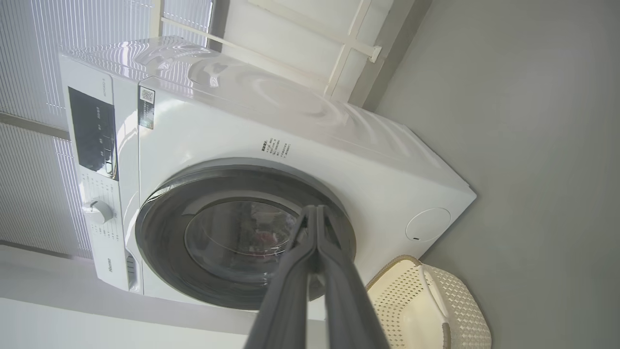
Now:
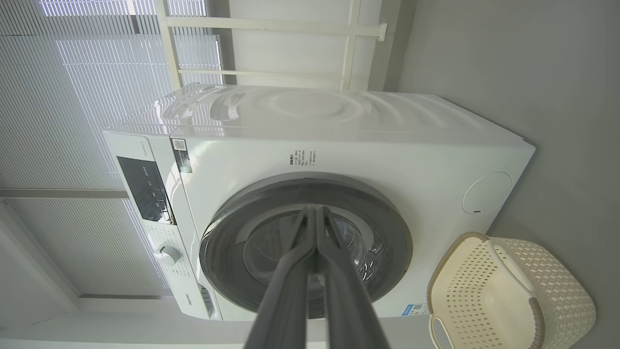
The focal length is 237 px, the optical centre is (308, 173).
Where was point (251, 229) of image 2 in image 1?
[201, 205]
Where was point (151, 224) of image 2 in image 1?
[88, 172]
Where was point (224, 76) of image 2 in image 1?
[210, 41]
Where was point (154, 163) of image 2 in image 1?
[111, 106]
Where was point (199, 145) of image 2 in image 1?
[169, 102]
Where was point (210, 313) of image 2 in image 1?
[131, 284]
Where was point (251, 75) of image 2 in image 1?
[238, 49]
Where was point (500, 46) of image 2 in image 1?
[472, 100]
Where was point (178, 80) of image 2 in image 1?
[157, 27]
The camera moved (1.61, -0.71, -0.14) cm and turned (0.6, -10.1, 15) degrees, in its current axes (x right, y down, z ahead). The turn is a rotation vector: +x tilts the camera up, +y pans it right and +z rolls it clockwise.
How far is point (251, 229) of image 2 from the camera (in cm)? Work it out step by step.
Same point in image 1: (201, 205)
Lens distortion: small
With the camera's turn undone = (201, 205) rotated by (-0.6, 10.1, -15) degrees = (259, 226)
Shift in x = 259 - 251 = 8 px, too small to triangulate
Estimated depth ≈ 48.9 cm
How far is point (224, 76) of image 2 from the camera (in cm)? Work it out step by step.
Same point in image 1: (210, 41)
Lens distortion: small
With the camera's turn undone = (210, 41) rotated by (-0.6, 10.1, -15) degrees = (228, 75)
Shift in x = 228 - 224 = 4 px, too small to triangulate
Estimated depth ≈ 105.2 cm
